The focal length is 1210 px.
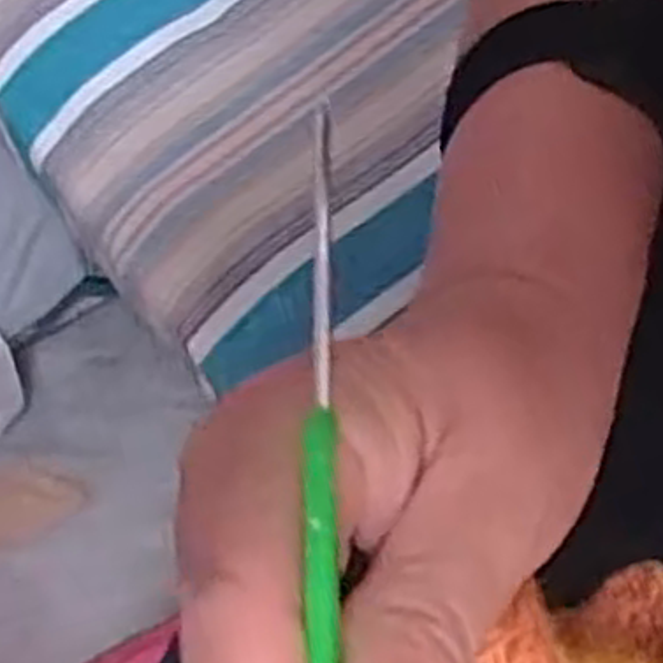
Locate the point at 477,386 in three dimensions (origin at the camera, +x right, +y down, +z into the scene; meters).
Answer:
(0.027, 0.010, 0.225)

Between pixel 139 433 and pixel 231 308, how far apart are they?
1.793ft

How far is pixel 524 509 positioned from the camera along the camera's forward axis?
21.3 cm

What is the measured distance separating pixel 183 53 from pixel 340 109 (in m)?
0.081

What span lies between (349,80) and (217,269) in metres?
0.107

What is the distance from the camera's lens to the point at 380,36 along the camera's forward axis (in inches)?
22.14

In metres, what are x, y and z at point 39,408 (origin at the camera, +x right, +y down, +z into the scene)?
(-0.248, 0.063, 1.097)

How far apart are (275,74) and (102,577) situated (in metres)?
0.614

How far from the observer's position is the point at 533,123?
0.927 ft

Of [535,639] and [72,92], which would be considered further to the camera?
[72,92]

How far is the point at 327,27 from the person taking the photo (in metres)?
0.567

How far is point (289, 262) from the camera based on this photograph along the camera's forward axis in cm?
54.0

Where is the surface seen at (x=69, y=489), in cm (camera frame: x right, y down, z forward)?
(-21.5, 12.9, 107.0)

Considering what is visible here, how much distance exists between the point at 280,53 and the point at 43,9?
0.120 meters

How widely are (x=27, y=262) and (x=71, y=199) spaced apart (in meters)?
0.395

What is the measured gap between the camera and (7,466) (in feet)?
3.590

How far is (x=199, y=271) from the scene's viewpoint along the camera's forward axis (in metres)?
0.558

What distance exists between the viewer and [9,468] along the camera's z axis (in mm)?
1094

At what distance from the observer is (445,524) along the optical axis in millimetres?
209

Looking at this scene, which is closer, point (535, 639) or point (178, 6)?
point (535, 639)
